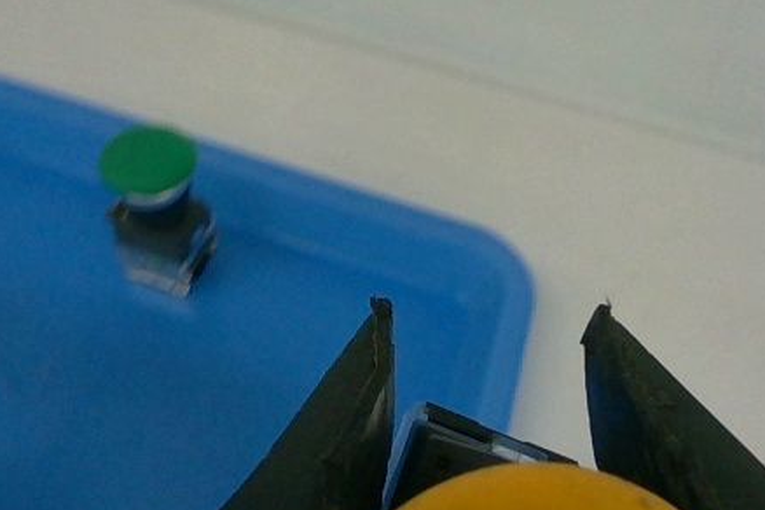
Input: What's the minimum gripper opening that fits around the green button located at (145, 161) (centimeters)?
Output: 3.7
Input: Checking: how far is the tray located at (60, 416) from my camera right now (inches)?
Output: 11.0
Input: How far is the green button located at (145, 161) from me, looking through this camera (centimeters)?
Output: 27.9
